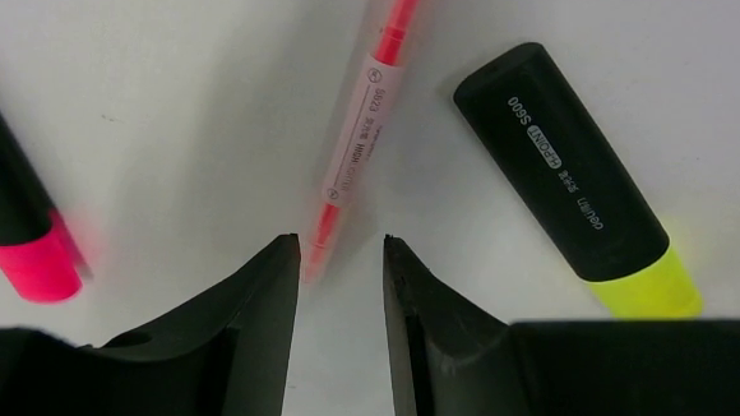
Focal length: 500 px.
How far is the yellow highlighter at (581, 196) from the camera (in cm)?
12.5
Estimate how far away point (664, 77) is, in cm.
11.8
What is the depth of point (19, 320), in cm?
23.4
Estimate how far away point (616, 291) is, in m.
0.147
